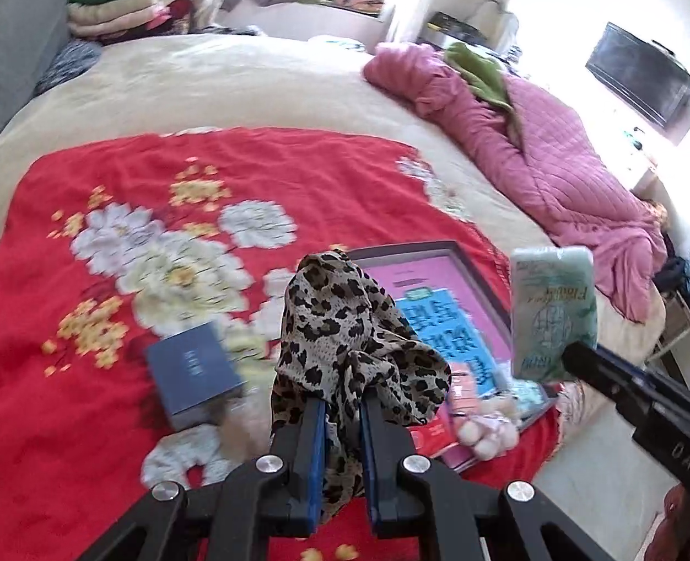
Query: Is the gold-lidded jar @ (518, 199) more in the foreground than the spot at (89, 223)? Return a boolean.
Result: Not found
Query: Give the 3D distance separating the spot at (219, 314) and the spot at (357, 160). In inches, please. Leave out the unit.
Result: 17.1
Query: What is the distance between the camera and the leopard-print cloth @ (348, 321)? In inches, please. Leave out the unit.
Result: 4.9
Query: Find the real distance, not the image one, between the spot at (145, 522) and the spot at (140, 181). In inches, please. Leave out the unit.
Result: 21.8
